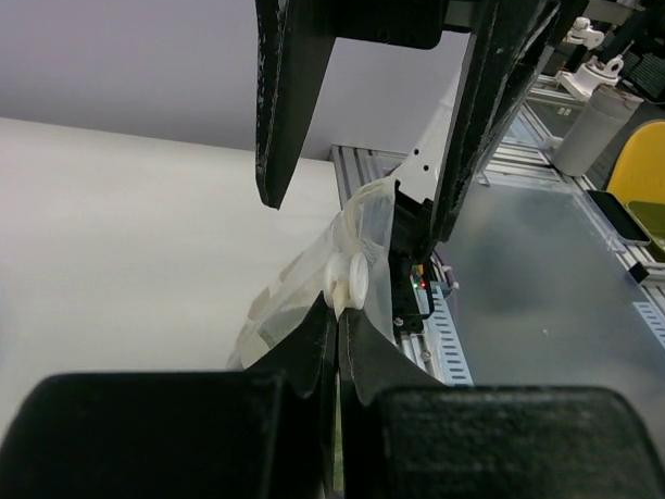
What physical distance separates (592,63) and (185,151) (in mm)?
1210

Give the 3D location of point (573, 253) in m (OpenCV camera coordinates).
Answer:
(0.423, 0.007, 0.737)

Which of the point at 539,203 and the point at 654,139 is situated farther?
the point at 654,139

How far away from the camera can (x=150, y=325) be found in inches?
18.41

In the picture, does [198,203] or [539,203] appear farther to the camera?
[539,203]

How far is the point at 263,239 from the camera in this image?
598 millimetres

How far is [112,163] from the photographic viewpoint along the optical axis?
635 millimetres

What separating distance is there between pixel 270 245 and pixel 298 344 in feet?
1.66

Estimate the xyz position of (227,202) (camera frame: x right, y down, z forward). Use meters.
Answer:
(-0.156, -0.070, 0.633)

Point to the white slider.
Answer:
[349,281]

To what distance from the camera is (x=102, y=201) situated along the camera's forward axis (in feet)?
1.90

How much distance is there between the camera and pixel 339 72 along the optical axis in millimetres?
700

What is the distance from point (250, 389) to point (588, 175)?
3.703 ft

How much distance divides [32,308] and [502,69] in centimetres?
51.7

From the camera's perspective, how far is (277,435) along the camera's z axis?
37mm

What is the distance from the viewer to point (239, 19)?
619 mm

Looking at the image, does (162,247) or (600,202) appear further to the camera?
(600,202)

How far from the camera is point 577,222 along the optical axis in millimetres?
812
